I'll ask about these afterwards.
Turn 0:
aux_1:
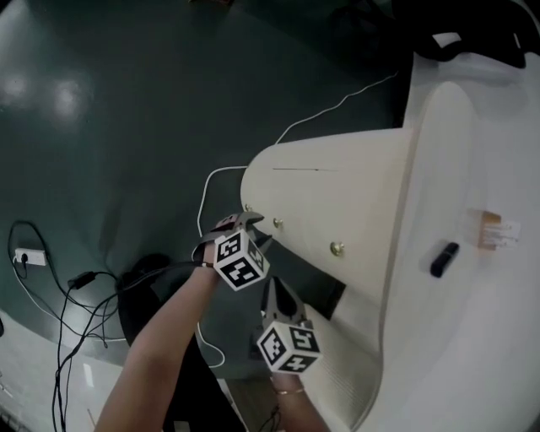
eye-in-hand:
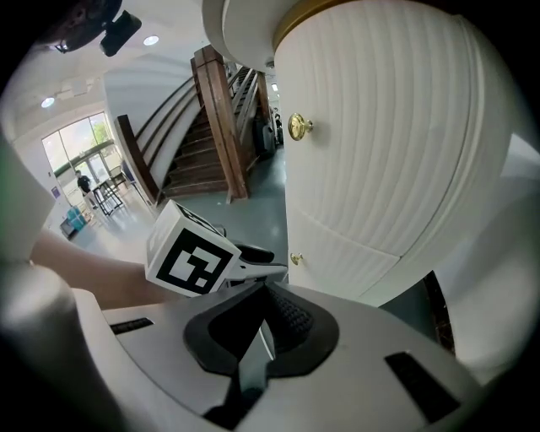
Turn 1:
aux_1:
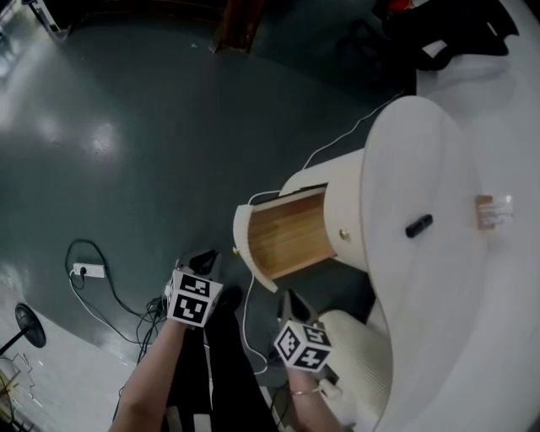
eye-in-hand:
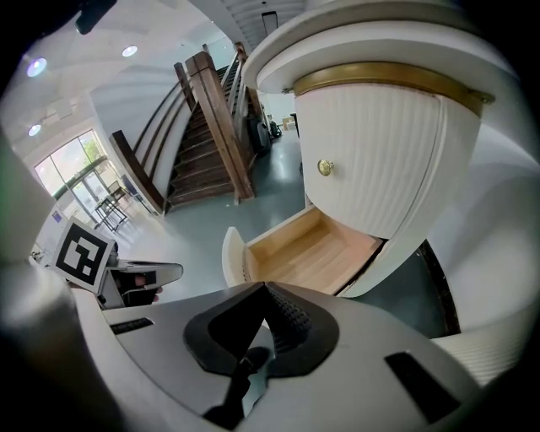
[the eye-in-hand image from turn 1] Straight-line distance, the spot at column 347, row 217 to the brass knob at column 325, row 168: 0.098 m.
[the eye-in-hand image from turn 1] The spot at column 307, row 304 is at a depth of 0.067 m.
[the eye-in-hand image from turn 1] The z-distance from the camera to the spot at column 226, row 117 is 0.741 m.
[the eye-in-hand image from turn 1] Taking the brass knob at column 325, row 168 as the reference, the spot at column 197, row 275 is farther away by 0.580 m.
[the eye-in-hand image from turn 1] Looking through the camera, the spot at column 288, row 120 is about 3.670 m away.
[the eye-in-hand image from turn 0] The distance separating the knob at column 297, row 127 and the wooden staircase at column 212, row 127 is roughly 0.982 m.
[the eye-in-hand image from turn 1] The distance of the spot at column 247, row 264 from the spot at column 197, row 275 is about 0.697 m.
